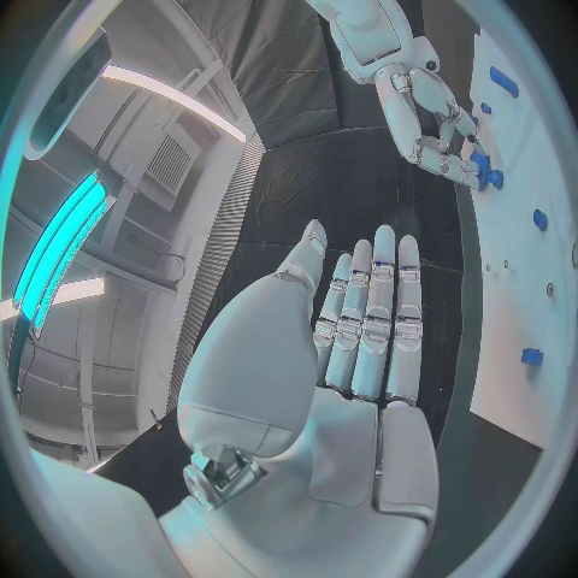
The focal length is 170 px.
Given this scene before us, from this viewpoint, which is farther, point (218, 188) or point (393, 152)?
point (218, 188)

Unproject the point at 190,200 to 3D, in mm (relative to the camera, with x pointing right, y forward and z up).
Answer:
(-1400, 1913, 996)

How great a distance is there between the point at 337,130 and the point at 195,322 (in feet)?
5.521

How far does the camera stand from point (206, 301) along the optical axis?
1.247 metres

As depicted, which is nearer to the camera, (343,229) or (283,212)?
(343,229)

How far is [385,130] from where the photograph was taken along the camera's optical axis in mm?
776

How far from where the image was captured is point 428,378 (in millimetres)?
456

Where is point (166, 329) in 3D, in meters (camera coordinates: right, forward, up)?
(-1.348, 1.461, -0.345)

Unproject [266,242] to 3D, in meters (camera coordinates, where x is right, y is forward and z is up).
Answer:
(-0.161, 1.048, 0.247)

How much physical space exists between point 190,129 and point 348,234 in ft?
8.357

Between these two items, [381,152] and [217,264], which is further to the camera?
[217,264]

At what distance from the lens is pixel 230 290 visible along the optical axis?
1.107 metres

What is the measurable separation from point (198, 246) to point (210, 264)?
0.377 m

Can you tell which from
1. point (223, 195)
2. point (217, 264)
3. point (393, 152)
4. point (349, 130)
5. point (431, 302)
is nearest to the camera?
point (431, 302)

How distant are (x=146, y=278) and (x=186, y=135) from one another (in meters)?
1.614

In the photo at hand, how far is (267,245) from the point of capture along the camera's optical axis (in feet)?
3.400

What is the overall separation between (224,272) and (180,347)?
76.8cm

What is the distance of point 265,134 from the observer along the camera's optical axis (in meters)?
1.203

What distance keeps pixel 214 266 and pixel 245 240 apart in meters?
0.363

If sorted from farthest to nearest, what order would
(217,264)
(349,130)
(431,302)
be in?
(217,264) → (349,130) → (431,302)

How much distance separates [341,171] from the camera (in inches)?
34.55

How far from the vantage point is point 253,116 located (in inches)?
41.57

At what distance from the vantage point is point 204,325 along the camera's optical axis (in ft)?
3.649
